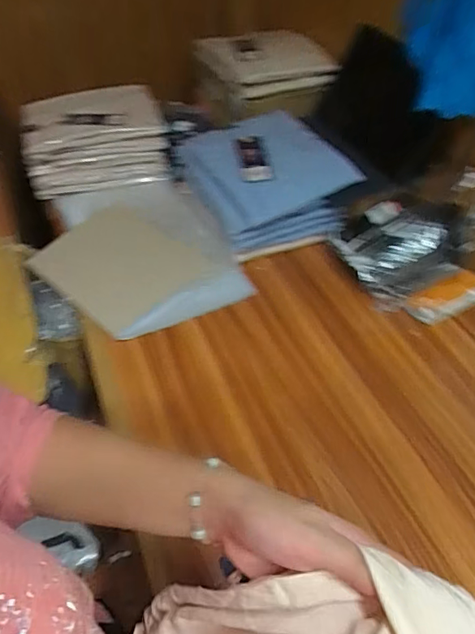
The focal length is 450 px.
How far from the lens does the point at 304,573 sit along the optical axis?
25.0 cm

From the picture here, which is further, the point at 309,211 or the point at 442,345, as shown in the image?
the point at 309,211

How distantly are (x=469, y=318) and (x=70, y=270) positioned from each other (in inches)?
25.67

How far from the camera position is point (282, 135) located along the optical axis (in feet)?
2.578

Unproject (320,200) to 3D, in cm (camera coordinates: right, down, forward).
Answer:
(13.6, -19.1, 73.2)

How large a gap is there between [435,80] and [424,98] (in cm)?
5.0

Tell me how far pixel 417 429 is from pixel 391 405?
0.044 metres

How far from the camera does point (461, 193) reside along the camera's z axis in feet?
2.307

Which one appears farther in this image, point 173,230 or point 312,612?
point 173,230

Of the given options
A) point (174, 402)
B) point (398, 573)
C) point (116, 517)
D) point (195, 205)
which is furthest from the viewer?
point (195, 205)

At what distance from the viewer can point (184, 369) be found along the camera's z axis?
25.24 inches

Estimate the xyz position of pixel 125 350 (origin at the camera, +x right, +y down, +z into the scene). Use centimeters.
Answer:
(-16.3, 4.8, 65.5)

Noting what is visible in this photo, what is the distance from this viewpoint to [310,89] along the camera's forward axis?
3.019 ft

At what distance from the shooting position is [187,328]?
0.670 m

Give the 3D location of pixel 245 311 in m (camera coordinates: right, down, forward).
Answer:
(0.013, -0.008, 0.689)

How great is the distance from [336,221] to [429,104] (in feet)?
0.818

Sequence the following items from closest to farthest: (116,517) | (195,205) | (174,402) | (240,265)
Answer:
1. (116,517)
2. (174,402)
3. (240,265)
4. (195,205)

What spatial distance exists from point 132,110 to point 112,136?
0.076 m

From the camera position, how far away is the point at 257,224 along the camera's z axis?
2.368ft

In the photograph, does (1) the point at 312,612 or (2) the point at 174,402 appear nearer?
(1) the point at 312,612

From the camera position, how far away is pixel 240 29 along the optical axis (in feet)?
3.089

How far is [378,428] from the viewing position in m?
0.597

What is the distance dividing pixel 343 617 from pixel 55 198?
2.851 feet
